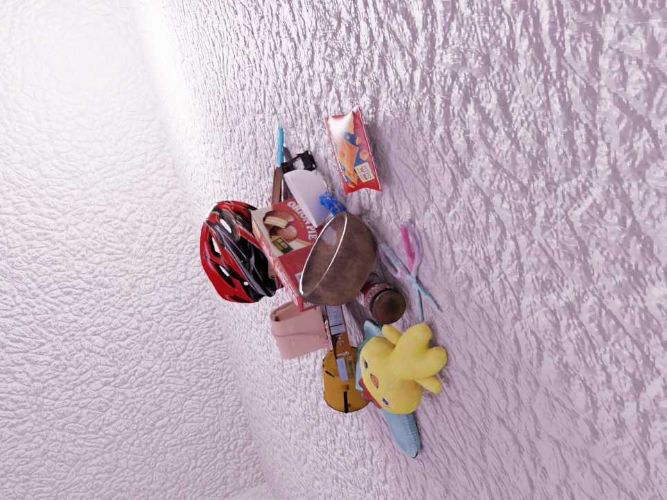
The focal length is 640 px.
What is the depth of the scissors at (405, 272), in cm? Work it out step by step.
Edges: (399, 227), (440, 310)
Physical size across the view ≈ 14.0 cm
Apparent size = sqrt((440 - 399)^2 + (310 - 227)^2) = 93 px
Distance from the camera = focal length * physical size / apparent size = 640 * 14.0 / 93 = 96.3 cm
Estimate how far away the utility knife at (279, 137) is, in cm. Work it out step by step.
Edges: (279, 114), (279, 166)
Physical size across the view ≈ 11.1 cm
Apparent size = 166 - 114 = 52 px
Distance from the camera = focal length * physical size / apparent size = 640 * 11.1 / 52 = 136.6 cm
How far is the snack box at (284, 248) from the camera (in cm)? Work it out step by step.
Edges: (258, 209), (313, 307)
Physical size across the view ≈ 21.3 cm
Apparent size = sqrt((313 - 258)^2 + (307 - 209)^2) = 112 px
Distance from the camera = focal length * physical size / apparent size = 640 * 21.3 / 112 = 121.7 cm
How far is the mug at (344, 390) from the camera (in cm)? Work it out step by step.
Edges: (332, 351), (346, 413)
Physical size across the view ≈ 12.8 cm
Apparent size = sqrt((346 - 332)^2 + (413 - 351)^2) = 64 px
Distance from the camera = focal length * physical size / apparent size = 640 * 12.8 / 64 = 128.0 cm
